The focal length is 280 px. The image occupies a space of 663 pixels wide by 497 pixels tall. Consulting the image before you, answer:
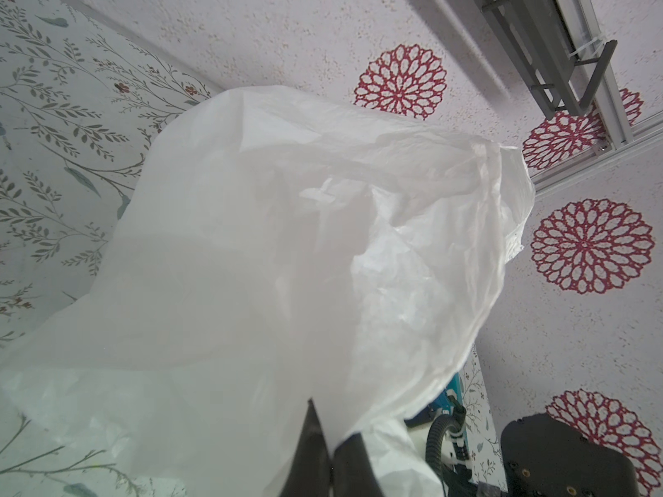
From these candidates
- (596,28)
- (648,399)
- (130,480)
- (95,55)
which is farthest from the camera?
(648,399)

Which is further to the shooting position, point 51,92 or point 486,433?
point 486,433

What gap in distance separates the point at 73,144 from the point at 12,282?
0.480 feet

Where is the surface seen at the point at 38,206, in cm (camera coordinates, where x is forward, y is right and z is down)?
(26.3, -27.7, -3.8)

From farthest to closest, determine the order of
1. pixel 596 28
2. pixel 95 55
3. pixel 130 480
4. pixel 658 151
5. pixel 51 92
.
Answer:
1. pixel 658 151
2. pixel 596 28
3. pixel 95 55
4. pixel 51 92
5. pixel 130 480

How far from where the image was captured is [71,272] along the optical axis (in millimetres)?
262

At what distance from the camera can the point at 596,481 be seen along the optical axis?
0.166m

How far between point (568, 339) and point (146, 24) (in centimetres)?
95.6

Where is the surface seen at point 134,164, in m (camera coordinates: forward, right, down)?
(0.332, -0.235, -0.094)

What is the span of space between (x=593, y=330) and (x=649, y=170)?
32.7 cm

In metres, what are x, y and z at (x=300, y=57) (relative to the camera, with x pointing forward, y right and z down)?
(0.452, -0.051, -0.291)

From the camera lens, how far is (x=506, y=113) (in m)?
0.556

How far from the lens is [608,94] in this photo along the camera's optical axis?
48.7 cm

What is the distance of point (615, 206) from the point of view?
0.599m

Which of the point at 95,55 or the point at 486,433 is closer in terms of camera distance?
the point at 95,55

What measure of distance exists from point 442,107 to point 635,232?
1.521ft

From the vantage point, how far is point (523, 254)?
28.69 inches

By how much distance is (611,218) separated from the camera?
0.599m

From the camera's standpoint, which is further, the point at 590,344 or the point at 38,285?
the point at 590,344

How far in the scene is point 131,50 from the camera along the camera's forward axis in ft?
1.250

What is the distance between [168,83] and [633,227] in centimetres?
89.2

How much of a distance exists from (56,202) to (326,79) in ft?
1.344

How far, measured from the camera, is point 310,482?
0.195 feet
